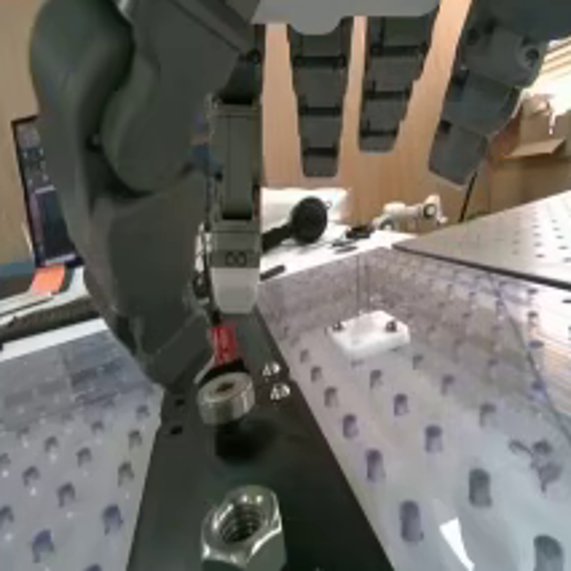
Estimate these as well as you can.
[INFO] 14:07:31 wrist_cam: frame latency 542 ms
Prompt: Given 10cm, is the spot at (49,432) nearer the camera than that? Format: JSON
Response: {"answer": false}

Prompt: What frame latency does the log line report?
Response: The log line reports a frame latency of 542 ms.

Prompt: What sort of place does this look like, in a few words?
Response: A cluttered workshop or lab bench

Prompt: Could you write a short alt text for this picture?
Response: A dark grey robotic hand reaches over a workbench with a metal hex nut in the foreground.

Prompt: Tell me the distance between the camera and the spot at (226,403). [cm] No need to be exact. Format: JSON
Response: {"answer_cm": 14}

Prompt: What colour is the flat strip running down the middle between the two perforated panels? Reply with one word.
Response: Black

